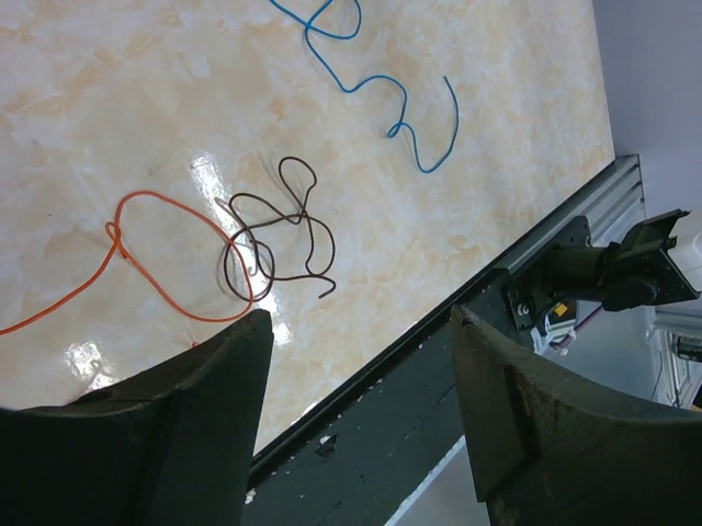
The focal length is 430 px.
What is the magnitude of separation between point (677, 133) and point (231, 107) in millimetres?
663

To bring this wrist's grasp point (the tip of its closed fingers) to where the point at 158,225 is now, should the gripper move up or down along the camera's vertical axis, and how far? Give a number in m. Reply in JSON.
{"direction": "up", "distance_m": 0.042}

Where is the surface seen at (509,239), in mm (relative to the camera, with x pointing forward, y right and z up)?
(473, 169, 27)

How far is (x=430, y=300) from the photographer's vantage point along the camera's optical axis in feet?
1.304

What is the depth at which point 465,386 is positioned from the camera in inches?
4.95

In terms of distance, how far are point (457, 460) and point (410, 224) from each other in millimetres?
244

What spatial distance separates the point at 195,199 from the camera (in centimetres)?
26.1

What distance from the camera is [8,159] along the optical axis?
205 millimetres

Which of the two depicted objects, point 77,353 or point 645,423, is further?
point 77,353

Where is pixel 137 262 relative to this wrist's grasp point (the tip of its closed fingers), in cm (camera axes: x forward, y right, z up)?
(9.3, -12.5, 2.0)

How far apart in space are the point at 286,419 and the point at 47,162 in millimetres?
217

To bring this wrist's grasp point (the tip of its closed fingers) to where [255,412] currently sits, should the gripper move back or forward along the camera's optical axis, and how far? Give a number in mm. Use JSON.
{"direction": "back", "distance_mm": 23}

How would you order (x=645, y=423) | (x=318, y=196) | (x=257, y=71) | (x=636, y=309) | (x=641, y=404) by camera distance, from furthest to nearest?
(x=636, y=309)
(x=318, y=196)
(x=257, y=71)
(x=641, y=404)
(x=645, y=423)

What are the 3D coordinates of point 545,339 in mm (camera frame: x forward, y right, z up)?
(518, 230, -92)

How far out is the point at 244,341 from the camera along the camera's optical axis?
4.53 inches

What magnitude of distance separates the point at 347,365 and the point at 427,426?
114 millimetres

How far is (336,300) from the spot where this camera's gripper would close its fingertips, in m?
0.183

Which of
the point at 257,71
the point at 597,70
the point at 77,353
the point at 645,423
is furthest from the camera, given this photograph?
the point at 597,70

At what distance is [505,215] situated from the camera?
1.522 ft

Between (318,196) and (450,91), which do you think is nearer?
(318,196)

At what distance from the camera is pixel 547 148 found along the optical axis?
20.17 inches

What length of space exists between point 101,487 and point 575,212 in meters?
0.601

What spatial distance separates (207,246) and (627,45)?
671mm

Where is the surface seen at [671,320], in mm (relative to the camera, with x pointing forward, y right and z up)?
(750, 558, -101)

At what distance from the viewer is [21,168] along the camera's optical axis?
20.8 centimetres

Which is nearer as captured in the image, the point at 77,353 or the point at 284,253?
the point at 77,353

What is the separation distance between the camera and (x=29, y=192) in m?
0.211
